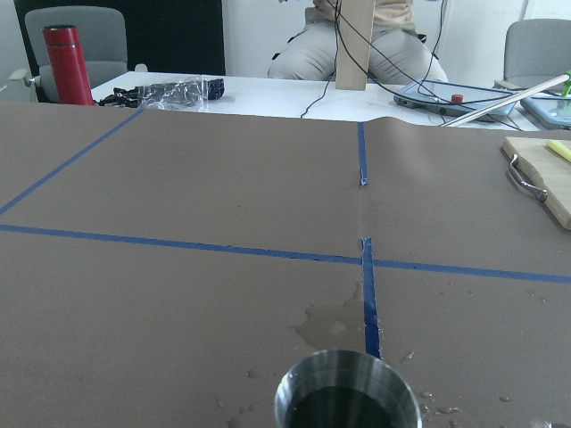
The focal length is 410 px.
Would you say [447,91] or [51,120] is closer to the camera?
[51,120]

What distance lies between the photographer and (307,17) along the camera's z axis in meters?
1.727

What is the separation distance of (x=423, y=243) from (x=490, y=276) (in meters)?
0.069

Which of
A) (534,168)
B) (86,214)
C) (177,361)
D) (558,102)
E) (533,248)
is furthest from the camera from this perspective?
(558,102)

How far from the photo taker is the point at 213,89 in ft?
3.818

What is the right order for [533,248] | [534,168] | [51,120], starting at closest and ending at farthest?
[533,248], [534,168], [51,120]

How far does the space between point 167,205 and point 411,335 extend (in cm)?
30.1

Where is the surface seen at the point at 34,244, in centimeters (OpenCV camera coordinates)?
(-24.9, 2.8, 40.9)

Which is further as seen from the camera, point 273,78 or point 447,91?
point 273,78

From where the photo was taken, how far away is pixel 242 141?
2.120 feet

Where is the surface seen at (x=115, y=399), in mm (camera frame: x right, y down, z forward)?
(-110, 118, 266)

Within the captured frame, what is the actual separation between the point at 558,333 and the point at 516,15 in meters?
2.568

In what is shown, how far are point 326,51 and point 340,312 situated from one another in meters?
1.352

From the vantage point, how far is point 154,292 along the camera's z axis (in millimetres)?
354

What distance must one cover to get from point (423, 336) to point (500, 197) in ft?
0.881

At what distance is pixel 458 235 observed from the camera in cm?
43.0

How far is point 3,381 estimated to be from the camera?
276 mm

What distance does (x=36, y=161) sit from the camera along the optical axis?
573 mm

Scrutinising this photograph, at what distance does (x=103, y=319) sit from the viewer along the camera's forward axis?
0.325m

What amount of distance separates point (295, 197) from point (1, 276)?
11.98 inches

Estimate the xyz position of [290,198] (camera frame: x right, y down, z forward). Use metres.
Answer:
(0.005, -0.021, 0.494)

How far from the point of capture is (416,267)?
38.7cm

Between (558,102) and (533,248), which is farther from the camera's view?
(558,102)
